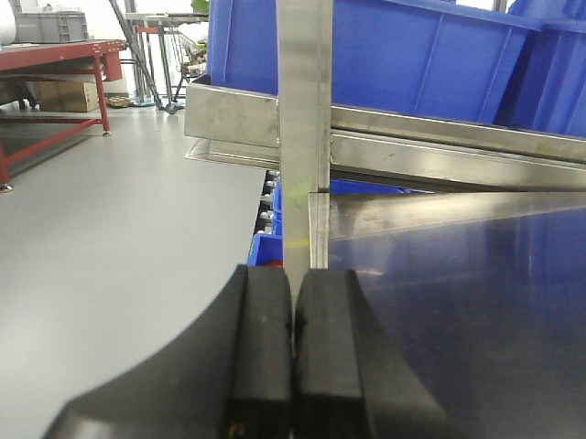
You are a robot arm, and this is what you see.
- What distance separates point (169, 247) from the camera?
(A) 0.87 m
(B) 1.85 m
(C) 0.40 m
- B
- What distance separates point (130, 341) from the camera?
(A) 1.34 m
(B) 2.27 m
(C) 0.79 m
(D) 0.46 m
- A
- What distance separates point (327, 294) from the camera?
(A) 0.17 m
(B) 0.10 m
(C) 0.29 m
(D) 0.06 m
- B
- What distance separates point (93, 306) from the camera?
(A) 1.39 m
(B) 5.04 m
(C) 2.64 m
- A
